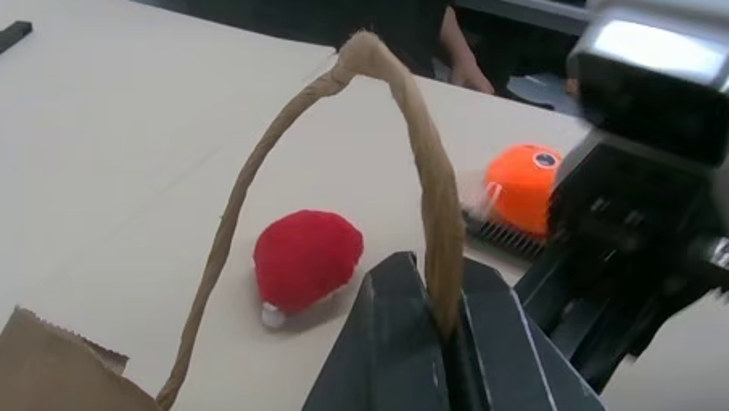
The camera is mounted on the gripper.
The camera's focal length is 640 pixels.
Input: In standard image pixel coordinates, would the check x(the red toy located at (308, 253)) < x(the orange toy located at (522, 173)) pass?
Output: yes
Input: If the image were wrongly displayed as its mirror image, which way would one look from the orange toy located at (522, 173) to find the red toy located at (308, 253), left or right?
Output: right
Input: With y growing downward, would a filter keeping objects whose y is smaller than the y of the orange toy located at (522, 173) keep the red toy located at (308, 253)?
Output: no
